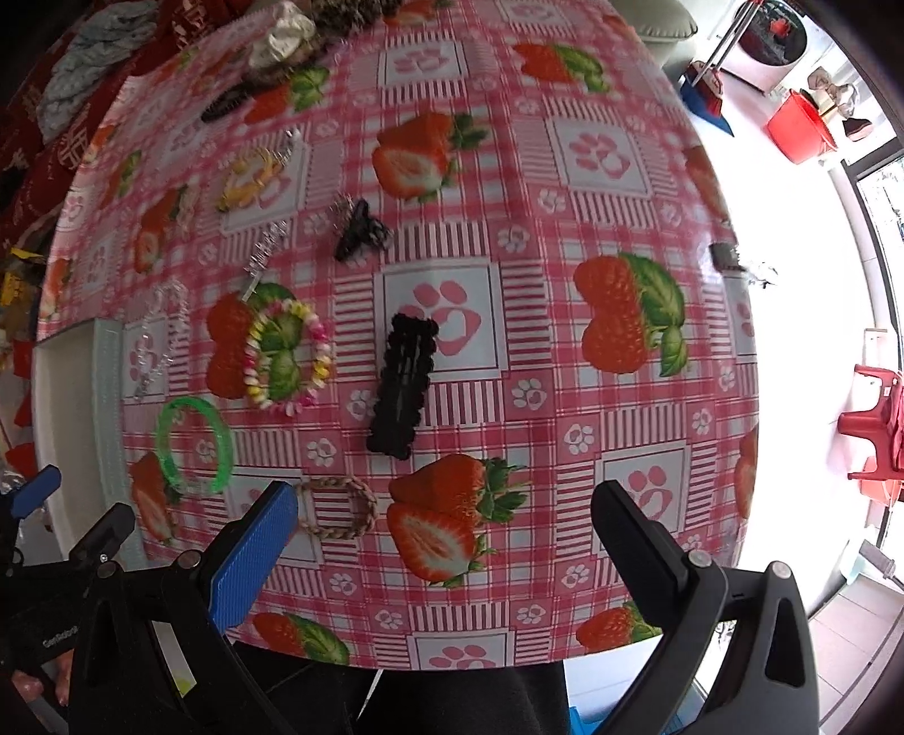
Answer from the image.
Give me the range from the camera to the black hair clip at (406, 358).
approximately 19.4 cm
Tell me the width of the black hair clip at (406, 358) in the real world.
approximately 2.6 cm
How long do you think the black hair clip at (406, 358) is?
approximately 7.9 cm
